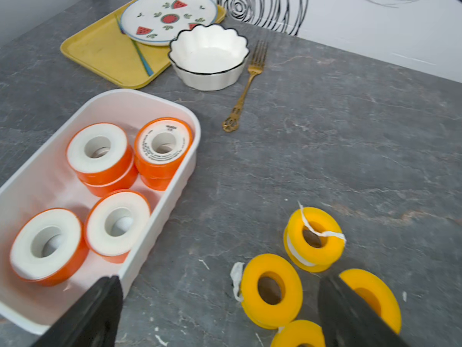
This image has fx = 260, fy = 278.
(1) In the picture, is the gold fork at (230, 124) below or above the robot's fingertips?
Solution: Above.
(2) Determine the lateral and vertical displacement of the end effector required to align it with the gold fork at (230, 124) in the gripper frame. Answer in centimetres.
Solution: Right: 1.5 cm and down: 7.0 cm.
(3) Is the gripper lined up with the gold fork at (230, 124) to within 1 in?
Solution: No.
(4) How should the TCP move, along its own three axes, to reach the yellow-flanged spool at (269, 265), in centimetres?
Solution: Right: 4.9 cm, down: 13.2 cm and forward: 11.7 cm.
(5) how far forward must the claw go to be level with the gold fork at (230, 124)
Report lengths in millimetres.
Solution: 303 mm.
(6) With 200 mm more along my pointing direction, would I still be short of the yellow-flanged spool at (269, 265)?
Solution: No.
